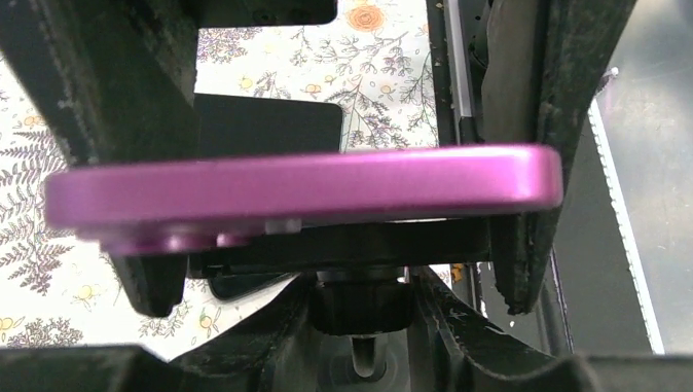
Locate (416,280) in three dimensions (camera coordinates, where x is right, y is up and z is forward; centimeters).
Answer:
(2.0, -2.4, 12.3)

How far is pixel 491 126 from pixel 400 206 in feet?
0.17

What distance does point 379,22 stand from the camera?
1.505 ft

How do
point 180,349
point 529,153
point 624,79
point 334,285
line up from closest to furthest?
point 529,153 → point 334,285 → point 180,349 → point 624,79

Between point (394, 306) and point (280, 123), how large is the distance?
0.975 feet

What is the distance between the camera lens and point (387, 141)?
1.271 feet

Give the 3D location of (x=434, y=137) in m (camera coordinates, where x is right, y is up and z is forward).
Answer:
(0.078, 0.051, 0.389)

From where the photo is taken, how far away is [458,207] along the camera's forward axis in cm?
5.9

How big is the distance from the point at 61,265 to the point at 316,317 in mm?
302

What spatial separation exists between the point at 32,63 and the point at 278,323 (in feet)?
0.20

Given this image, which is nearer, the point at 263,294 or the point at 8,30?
the point at 8,30

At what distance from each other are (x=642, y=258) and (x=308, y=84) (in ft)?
1.05

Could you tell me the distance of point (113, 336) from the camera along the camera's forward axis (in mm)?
314

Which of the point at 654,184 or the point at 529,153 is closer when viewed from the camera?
the point at 529,153

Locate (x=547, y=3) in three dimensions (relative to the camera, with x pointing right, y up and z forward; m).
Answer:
(0.030, 0.029, 0.066)

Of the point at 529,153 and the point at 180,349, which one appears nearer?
the point at 529,153

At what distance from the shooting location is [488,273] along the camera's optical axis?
1.069ft

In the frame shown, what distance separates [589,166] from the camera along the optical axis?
36.6 centimetres

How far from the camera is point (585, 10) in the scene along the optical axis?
0.06 m

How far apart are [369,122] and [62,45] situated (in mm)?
333

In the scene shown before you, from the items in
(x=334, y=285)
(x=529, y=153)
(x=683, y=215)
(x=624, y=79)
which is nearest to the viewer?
(x=529, y=153)

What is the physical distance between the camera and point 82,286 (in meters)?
0.33

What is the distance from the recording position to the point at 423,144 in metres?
0.39
